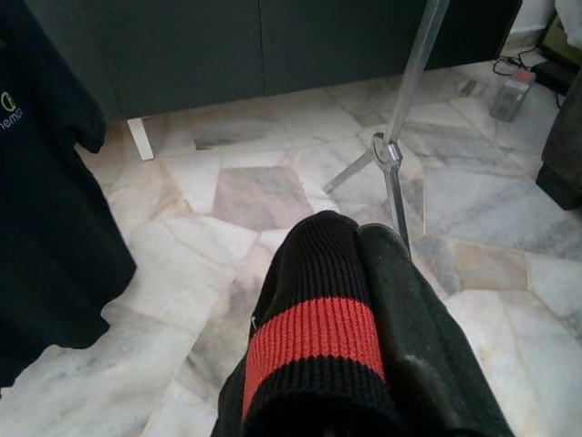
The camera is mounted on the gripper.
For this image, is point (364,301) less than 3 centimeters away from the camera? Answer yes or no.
no
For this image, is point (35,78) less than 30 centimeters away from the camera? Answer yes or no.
no
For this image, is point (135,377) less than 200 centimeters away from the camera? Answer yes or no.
yes
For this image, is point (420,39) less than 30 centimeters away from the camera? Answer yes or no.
no
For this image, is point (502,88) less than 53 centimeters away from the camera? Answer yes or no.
no
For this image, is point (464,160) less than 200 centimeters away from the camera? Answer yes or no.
yes
